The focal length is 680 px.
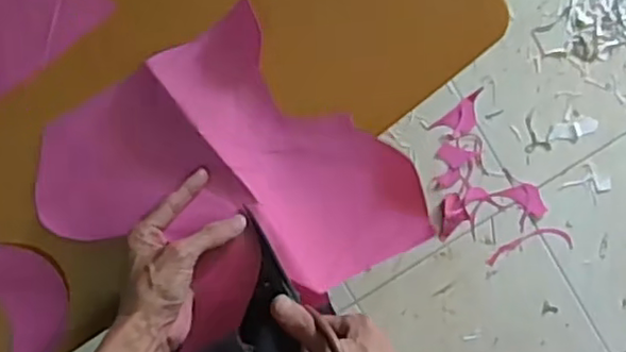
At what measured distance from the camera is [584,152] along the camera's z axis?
1.493 metres

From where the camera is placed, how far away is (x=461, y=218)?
144.5 centimetres

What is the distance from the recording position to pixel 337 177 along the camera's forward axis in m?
0.664

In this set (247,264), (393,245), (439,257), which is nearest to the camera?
(247,264)

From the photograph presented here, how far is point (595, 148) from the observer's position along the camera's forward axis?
149.3 centimetres

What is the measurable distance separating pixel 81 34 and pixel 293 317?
0.334 metres

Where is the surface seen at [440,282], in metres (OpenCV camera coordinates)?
(0.266, 0.223, 1.446)

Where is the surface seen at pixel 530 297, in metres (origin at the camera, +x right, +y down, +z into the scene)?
(0.462, 0.258, 1.481)

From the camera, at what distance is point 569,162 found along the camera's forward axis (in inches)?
58.57

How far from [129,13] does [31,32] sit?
9.3cm

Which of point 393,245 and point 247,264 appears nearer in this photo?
point 247,264

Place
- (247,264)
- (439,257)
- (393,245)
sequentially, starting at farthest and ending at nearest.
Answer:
1. (439,257)
2. (393,245)
3. (247,264)

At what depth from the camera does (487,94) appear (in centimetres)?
145.2

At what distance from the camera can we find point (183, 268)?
540 mm

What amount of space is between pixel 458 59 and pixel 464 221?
80.6cm

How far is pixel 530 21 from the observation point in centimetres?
146.6

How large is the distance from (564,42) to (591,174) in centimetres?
28.8

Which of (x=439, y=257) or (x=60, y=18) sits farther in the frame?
(x=439, y=257)

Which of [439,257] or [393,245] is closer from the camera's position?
[393,245]

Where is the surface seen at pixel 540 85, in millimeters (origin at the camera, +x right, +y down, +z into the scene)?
(475, -189, 1466)

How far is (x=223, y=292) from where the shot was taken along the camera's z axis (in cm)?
59.4

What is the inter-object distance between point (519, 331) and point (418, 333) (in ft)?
0.738

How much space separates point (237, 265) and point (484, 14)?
0.347m
